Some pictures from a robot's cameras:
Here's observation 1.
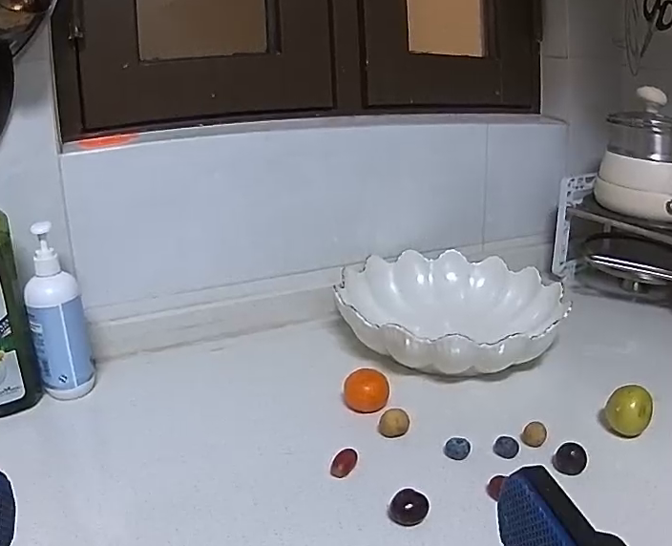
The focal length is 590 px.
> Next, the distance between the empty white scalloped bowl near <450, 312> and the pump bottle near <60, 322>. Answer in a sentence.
Taking depth into account, the empty white scalloped bowl near <450, 312> and the pump bottle near <60, 322> are 48.4 cm apart.
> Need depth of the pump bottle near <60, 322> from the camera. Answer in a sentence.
The pump bottle near <60, 322> is at a depth of 54.1 cm.
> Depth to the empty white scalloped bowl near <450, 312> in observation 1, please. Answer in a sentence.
Seen from the camera, the empty white scalloped bowl near <450, 312> in observation 1 lies at a depth of 76.7 cm.
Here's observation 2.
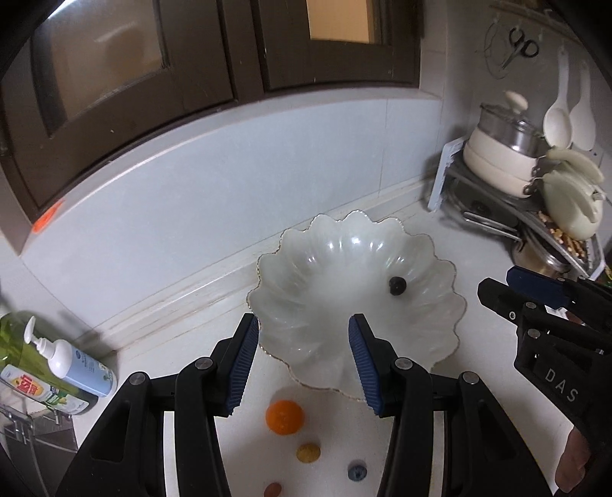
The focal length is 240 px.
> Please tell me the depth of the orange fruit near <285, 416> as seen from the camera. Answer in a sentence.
The range from the camera to the orange fruit near <285, 416> is 21.8 cm.
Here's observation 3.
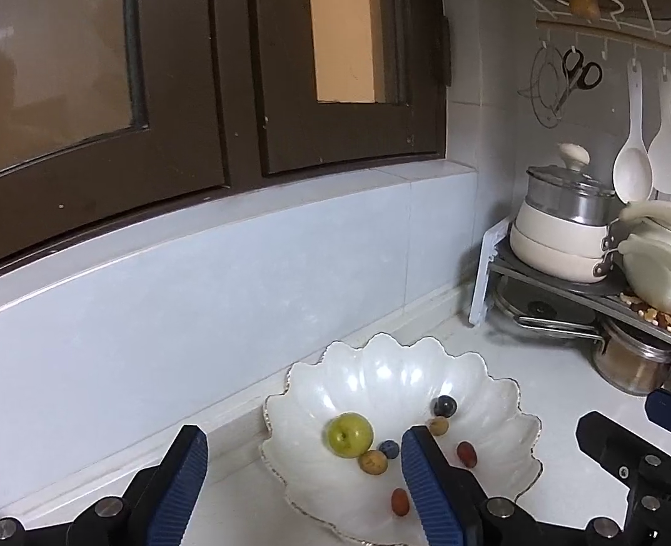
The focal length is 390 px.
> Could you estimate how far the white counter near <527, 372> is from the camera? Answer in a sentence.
Along the camera's viewing axis, the white counter near <527, 372> is 50.9 cm out.
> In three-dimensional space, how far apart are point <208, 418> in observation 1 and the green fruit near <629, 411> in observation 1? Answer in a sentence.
The straight-line distance between point <208, 418> in observation 1 and the green fruit near <629, 411> in observation 1 is 40.5 cm.
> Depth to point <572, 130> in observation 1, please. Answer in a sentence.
From the lens, point <572, 130> in observation 1 is about 91.5 cm away.
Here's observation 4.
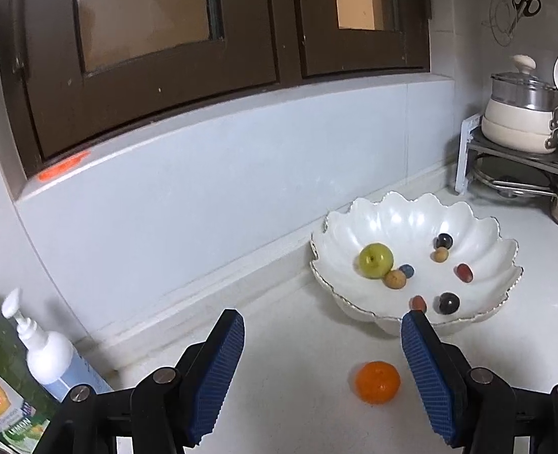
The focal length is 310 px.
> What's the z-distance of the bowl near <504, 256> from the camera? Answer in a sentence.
The camera depth at the bowl near <504, 256> is 33.7 cm.
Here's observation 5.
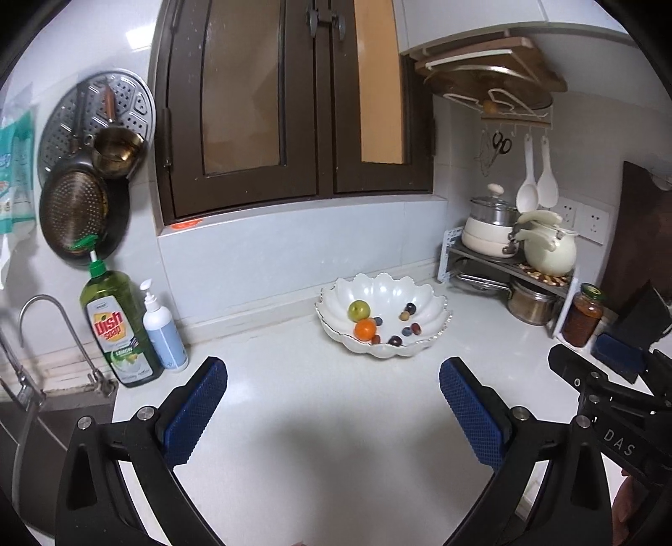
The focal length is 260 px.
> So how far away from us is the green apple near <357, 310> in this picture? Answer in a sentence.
In this image, the depth of the green apple near <357, 310> is roughly 54.7 cm.
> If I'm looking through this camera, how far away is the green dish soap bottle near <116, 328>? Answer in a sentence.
The picture puts the green dish soap bottle near <116, 328> at a depth of 32.2 cm.
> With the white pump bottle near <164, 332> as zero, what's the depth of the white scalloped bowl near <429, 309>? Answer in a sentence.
How much farther the white scalloped bowl near <429, 309> is than the white pump bottle near <164, 332> from the camera: 17.3 cm.
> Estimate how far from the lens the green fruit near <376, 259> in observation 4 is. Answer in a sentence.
The camera sees the green fruit near <376, 259> in observation 4 at a depth of 39.1 cm.
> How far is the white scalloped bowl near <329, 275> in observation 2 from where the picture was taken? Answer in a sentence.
From where the picture was taken, the white scalloped bowl near <329, 275> in observation 2 is about 37.0 cm away.
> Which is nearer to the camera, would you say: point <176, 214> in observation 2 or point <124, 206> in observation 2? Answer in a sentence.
In the depth comparison of point <176, 214> in observation 2 and point <124, 206> in observation 2, the closer one is point <124, 206> in observation 2.
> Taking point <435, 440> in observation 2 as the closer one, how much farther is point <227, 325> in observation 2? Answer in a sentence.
The extra depth of point <227, 325> in observation 2 over point <435, 440> in observation 2 is 14.3 cm.
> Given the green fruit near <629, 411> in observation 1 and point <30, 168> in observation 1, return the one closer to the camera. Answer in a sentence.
When the green fruit near <629, 411> in observation 1 and point <30, 168> in observation 1 are compared by distance to the camera, the closer is the green fruit near <629, 411> in observation 1.
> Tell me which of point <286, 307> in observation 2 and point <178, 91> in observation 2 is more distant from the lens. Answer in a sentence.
Of the two, point <286, 307> in observation 2 and point <178, 91> in observation 2, the farther is point <286, 307> in observation 2.
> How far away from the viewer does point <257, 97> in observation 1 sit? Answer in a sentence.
The z-distance from the camera to point <257, 97> in observation 1 is 74.2 cm.
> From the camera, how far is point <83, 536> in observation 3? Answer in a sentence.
The range from the camera to point <83, 536> in observation 3 is 5.0 cm.
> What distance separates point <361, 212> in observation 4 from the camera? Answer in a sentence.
Relative to the camera, point <361, 212> in observation 4 sits at a depth of 47.5 cm.
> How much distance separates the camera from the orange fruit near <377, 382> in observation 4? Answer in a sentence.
The orange fruit near <377, 382> in observation 4 appears at a camera distance of 25.7 cm.
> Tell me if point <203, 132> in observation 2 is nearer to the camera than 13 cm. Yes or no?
No
